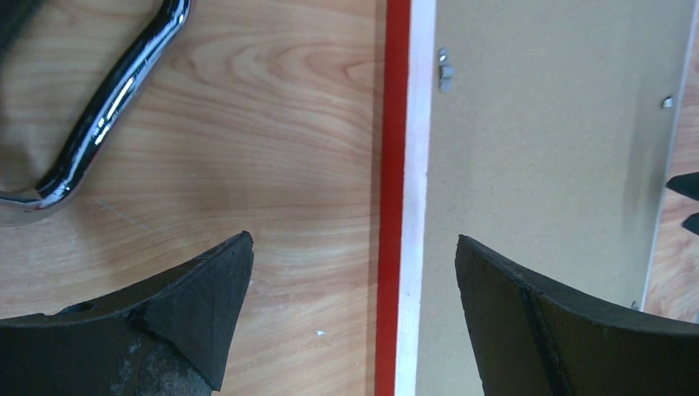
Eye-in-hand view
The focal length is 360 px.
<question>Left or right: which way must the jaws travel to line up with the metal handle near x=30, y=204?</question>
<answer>Hmm, left.</answer>
